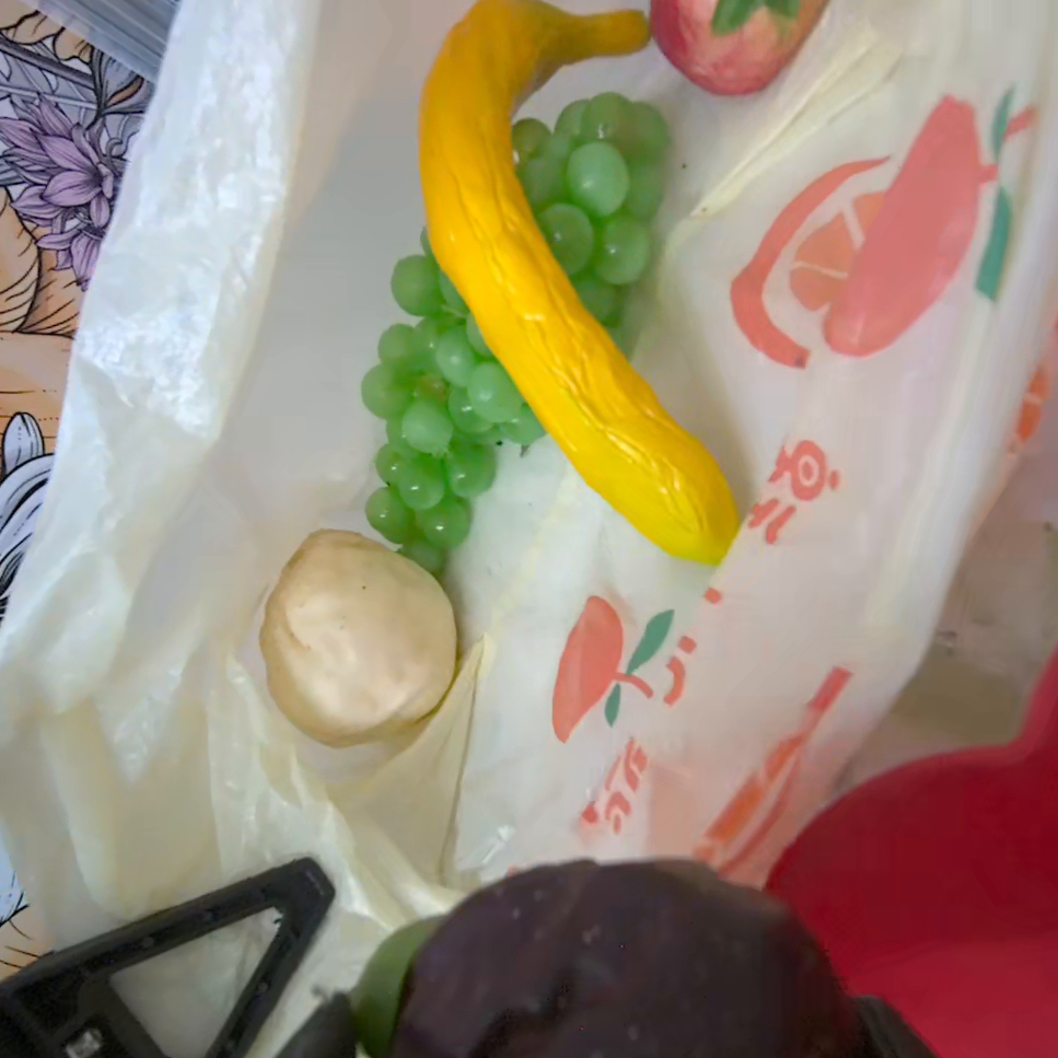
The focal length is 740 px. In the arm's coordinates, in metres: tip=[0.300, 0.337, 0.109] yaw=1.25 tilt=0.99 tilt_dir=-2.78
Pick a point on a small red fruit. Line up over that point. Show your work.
Small red fruit: pixel (734, 10)
Spot straight below the gripper: (591, 1043)
Offset right in the picture ≈ -0.008 m (as if seen from straight overhead; perspective puts the point's pixel right of the landing spot)
Offset up in the picture ≈ 0.222 m
Picture right, in the arm's axes = (cos(yaw), sin(yaw)) = (cos(1.25), sin(1.25)) = (0.315, 0.949)
Picture up, in the arm's axes = (-sin(yaw), cos(yaw)) = (-0.949, 0.315)
Move = offset right × picture right + offset up × picture up = -0.008 × (0.315, 0.949) + 0.222 × (-0.949, 0.315) = (-0.213, 0.062) m
Goal = tip + move = (0.300, 0.337) + (-0.213, 0.062) = (0.087, 0.399) m
Distance to move = √((-0.213)² + 0.062²) = 0.222 m
Lined up already (within 0.02 m)? 0.222 ≥ 0.02, so no
